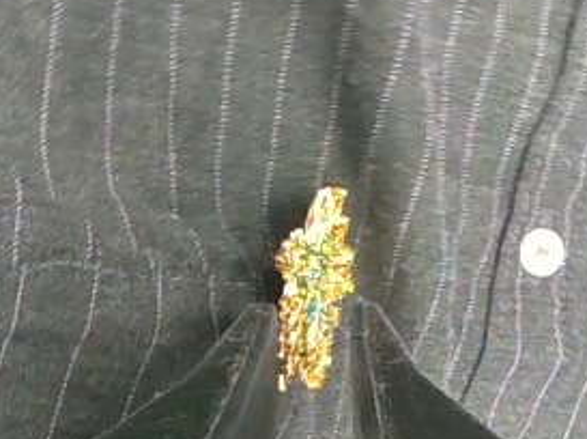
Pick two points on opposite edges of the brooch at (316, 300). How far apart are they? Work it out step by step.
Physical size ≈ 3.7 cm
Opposite edges: (313, 203), (319, 388)
Size in the image = sqrt((319 - 313)^2 + (388 - 203)^2) = 185 px
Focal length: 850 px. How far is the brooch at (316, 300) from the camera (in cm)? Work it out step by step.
Depth = focal length * physical size / size in the image = 850 * 3.7 / 185 = 17.0 cm
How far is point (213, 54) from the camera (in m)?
0.164
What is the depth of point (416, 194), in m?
0.190
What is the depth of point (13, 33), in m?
0.147
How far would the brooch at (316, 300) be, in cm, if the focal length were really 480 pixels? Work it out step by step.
Depth = focal length * physical size / size in the image = 480 * 3.7 / 185 = 9.6 cm
